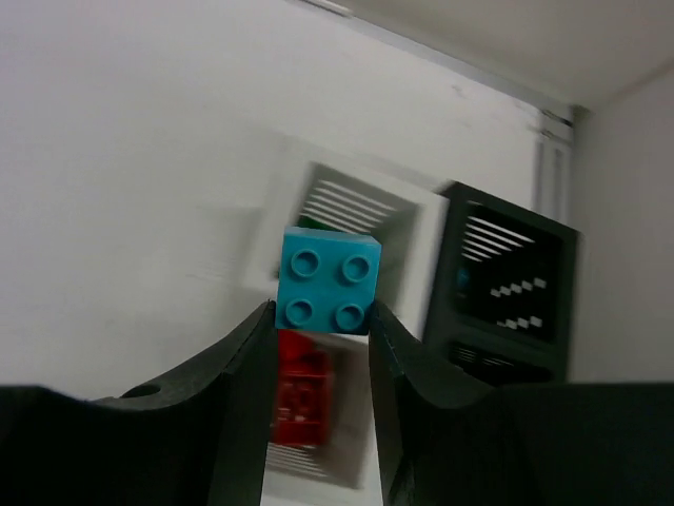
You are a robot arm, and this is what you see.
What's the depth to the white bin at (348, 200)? 280 millimetres
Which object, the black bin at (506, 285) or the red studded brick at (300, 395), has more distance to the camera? the black bin
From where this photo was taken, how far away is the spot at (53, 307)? 302 millimetres
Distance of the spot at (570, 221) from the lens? 492 millimetres
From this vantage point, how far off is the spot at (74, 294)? 308 millimetres
